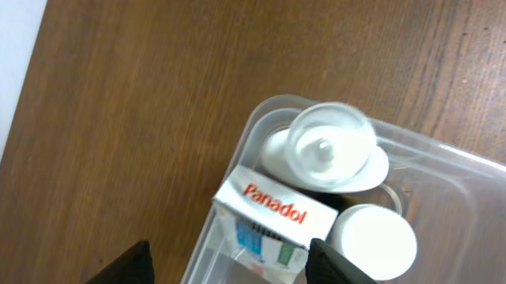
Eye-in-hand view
To line up with the container at (444, 186), the gripper must shift right.
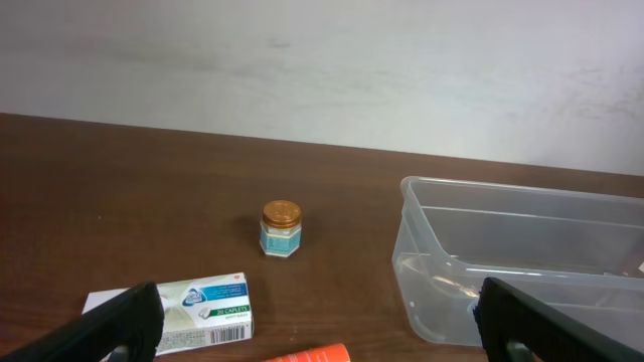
To line up with the box at (206, 302), the gripper must shift left.
